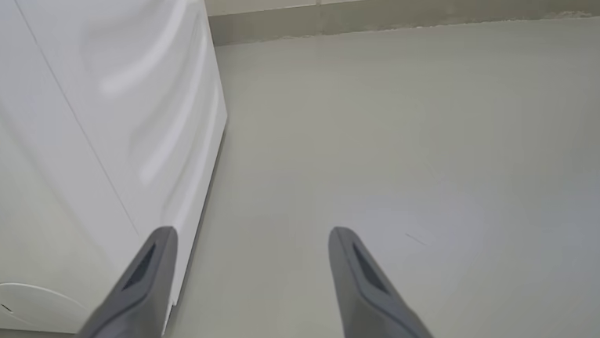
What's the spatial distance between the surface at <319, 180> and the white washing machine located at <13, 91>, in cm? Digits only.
41.0
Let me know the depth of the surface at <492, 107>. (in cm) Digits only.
64.0
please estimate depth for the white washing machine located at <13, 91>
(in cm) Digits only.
18.5
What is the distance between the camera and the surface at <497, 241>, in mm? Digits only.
459
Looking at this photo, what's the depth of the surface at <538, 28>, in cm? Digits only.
81.9
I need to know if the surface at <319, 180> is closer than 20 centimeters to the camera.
No.
